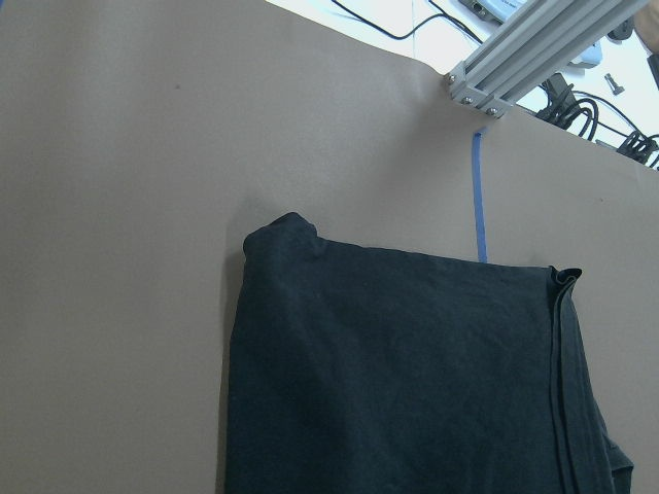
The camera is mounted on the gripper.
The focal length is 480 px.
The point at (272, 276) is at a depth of 31.6 cm.
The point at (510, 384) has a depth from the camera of 38.6 cm.
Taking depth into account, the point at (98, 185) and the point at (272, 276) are 12.2 cm apart.
